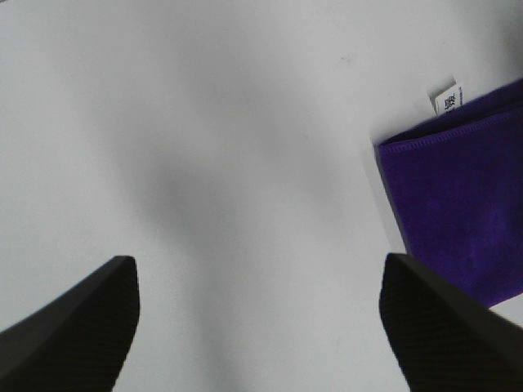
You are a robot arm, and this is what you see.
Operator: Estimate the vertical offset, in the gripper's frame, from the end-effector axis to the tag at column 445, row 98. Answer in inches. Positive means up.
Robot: 0.8
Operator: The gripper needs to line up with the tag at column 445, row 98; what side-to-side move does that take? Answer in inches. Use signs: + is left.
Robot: -5.6
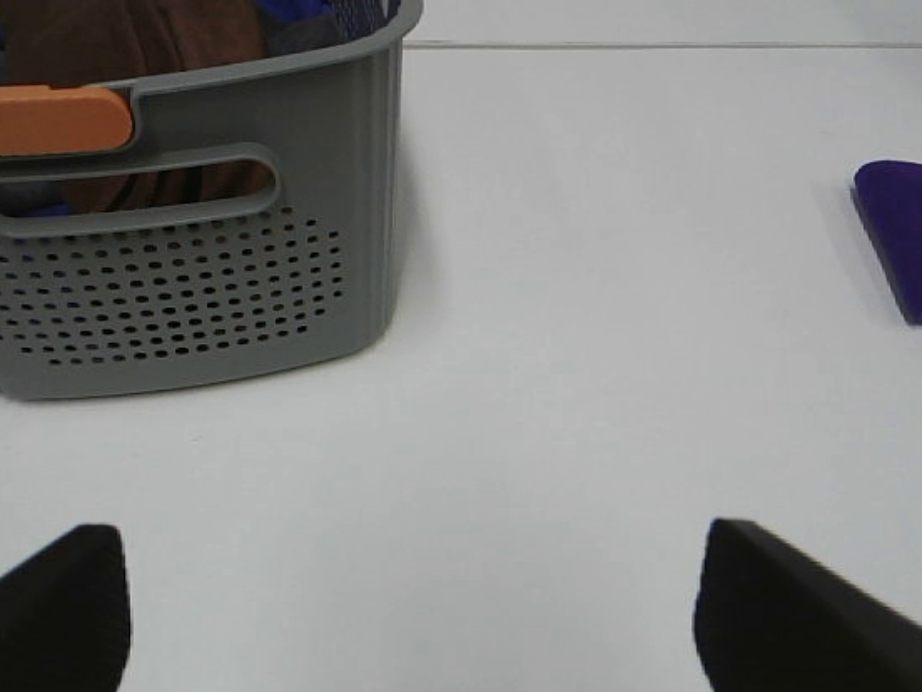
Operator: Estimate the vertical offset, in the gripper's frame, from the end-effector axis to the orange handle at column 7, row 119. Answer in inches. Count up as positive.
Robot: 2.0
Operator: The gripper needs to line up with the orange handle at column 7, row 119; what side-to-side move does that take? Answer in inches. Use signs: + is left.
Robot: 5.3
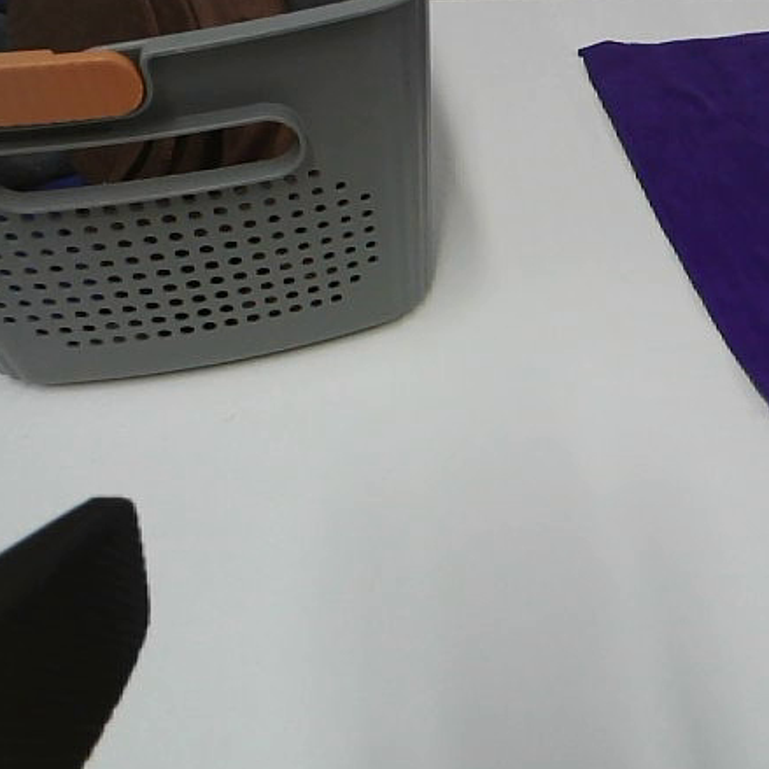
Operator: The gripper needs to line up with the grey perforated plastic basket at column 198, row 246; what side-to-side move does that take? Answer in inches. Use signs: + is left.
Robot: 4.8
